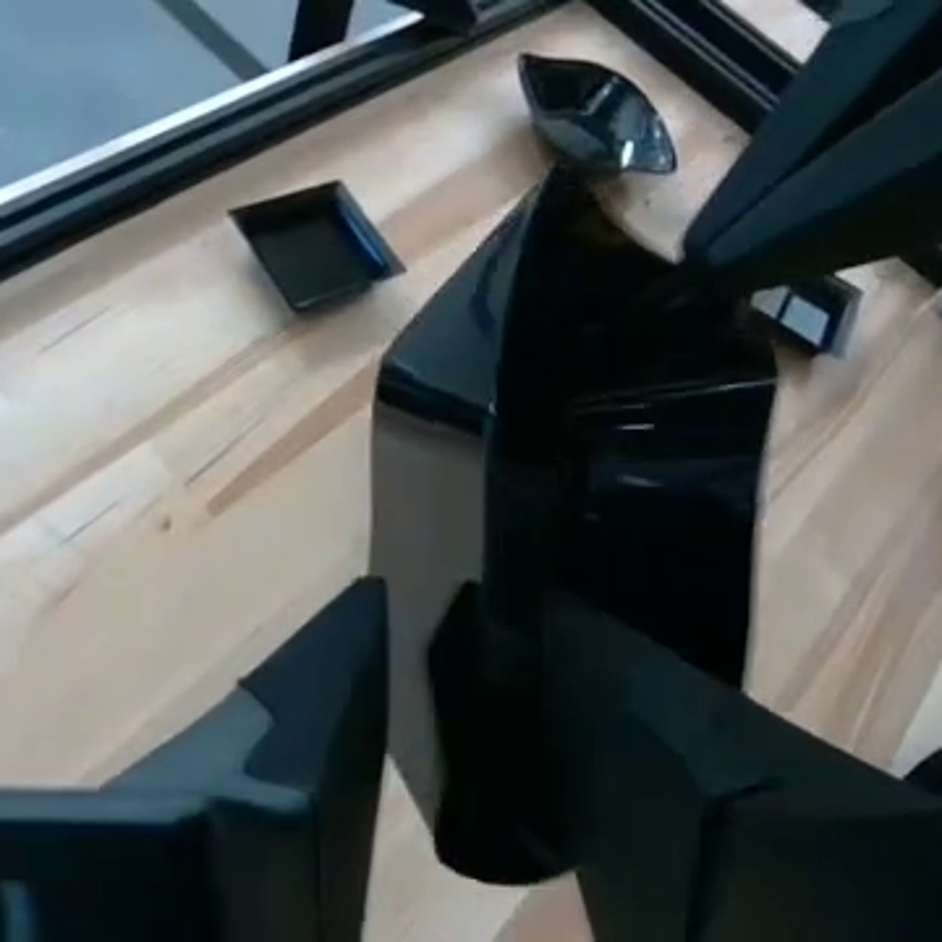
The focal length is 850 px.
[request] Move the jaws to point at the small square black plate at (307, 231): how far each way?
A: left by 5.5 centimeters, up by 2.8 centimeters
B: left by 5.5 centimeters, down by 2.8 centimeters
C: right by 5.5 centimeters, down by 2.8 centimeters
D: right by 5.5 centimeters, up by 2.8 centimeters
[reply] A
